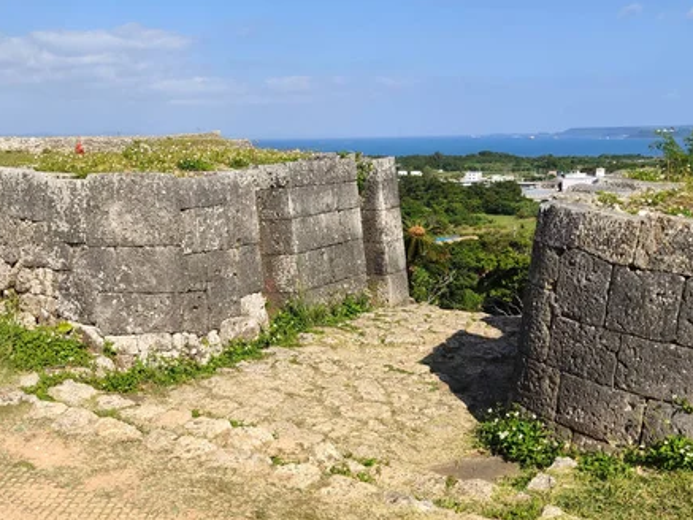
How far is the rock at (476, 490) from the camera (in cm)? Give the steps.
Edge pixels: (452, 489), (495, 491)
True span ≈ 32.4 cm
Apparent span = √((495 - 452)² + (491 - 489)²) = 43 px
Focal length ≈ 800 px
Distance from the camera = focal length × true span / apparent span = 800 × 32.4 / 43 = 602.8 cm
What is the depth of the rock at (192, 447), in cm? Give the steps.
Edge pixels: (175, 442), (217, 449)
True span ≈ 36.6 cm
Apparent span = √((217 - 175)² + (449 - 442)²) = 43 px
Distance from the camera = focal length × true span / apparent span = 800 × 36.6 / 43 = 680.9 cm
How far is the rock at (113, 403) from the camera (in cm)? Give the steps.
Edge pixels: (96, 403), (135, 402)
True span ≈ 38.0 cm
Apparent span = √((135 - 96)² + (403 - 402)²) = 39 px
Distance from the camera = focal length × true span / apparent span = 800 × 38.0 / 39 = 779.5 cm
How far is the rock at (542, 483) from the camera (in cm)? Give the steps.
Edge pixels: (527, 483), (555, 483)
True span ≈ 21.7 cm
Apparent span = 555 - 527 = 28 px
Distance from the camera = focal length × true span / apparent span = 800 × 21.7 / 28 = 620.0 cm
